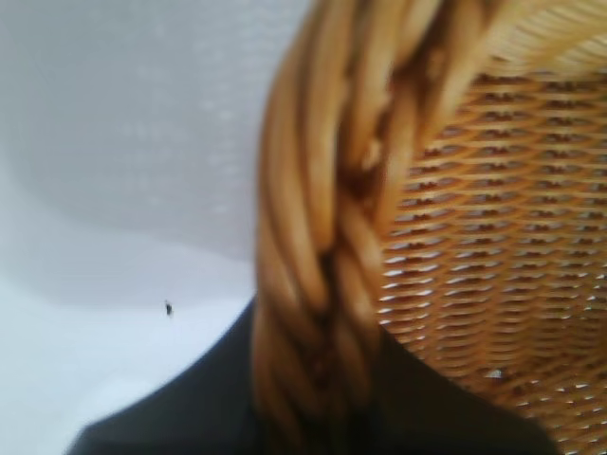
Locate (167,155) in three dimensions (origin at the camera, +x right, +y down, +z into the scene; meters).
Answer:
(-0.055, -0.023, 0.190)

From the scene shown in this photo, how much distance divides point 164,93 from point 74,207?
56 millimetres

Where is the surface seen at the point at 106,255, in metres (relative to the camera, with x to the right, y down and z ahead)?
(-0.082, 0.017, 0.200)

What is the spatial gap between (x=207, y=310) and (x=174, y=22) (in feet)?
0.394

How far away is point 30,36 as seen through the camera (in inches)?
6.53

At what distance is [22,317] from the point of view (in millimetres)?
202

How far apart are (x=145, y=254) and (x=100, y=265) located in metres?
0.018

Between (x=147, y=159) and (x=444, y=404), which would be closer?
(x=444, y=404)

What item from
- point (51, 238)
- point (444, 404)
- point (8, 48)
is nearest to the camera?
point (444, 404)

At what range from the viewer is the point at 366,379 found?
0.244 ft

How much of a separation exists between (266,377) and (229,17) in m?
0.141

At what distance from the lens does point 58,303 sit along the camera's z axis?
0.203 meters

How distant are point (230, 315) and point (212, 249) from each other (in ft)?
0.113

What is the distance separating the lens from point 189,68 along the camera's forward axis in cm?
18.0

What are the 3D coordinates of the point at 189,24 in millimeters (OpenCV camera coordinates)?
(-43, -68, 175)

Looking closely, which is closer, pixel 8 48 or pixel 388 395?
pixel 388 395

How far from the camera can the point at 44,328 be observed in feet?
0.674

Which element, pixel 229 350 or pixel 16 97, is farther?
pixel 16 97

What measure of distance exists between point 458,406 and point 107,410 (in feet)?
0.686

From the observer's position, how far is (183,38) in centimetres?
17.6

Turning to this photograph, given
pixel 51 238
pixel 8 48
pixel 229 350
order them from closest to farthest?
pixel 229 350 < pixel 8 48 < pixel 51 238

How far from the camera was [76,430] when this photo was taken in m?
0.228

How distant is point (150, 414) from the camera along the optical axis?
2.45 inches
